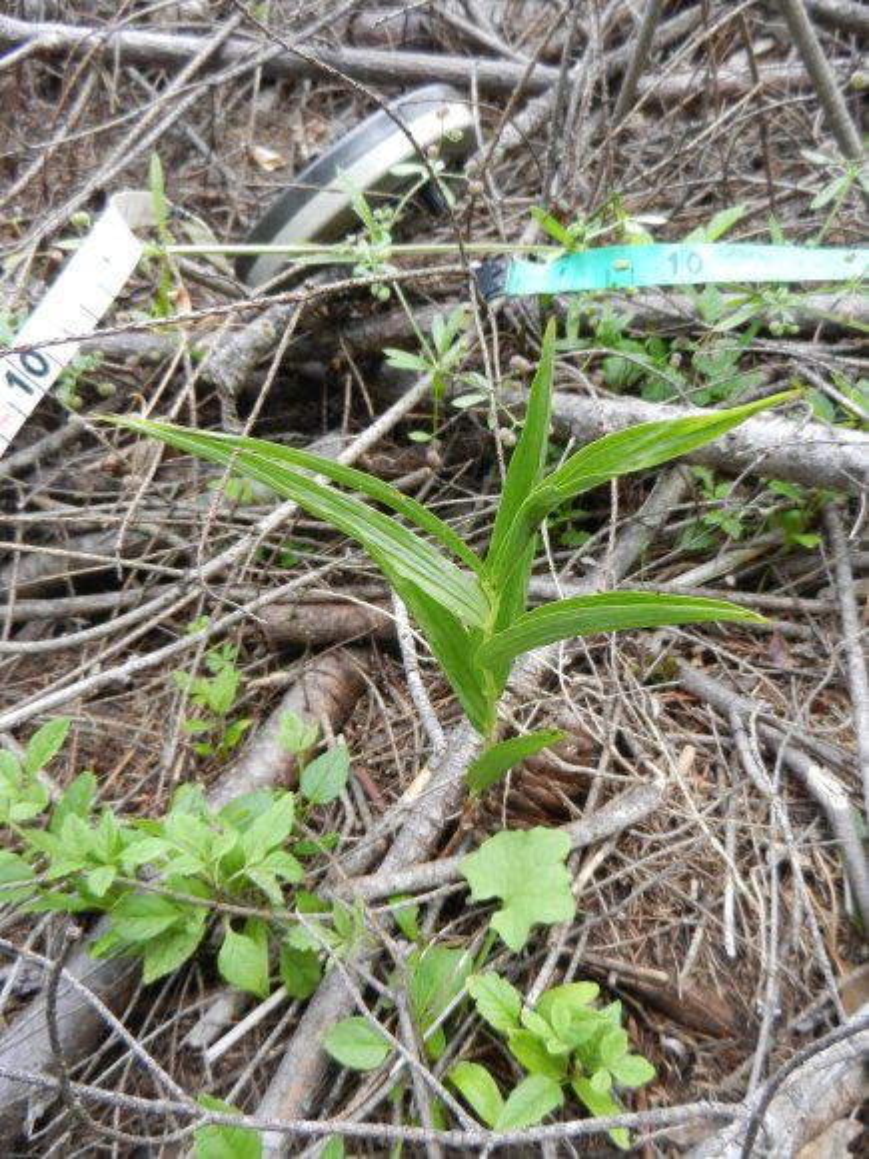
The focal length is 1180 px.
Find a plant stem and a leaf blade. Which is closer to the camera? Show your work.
Plant stem: at (346, 258), depth ≈ 56.7 cm
Leaf blade: at (606, 620), depth ≈ 38.0 cm
Comparison: 38.0 < 56.7
Answer: leaf blade
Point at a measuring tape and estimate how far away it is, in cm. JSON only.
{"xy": [362, 170], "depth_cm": 63.0}
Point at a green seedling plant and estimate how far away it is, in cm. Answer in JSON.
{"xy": [496, 580], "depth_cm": 42.0}
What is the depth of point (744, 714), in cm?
49.6
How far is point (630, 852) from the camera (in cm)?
46.7
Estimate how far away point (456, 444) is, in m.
0.613
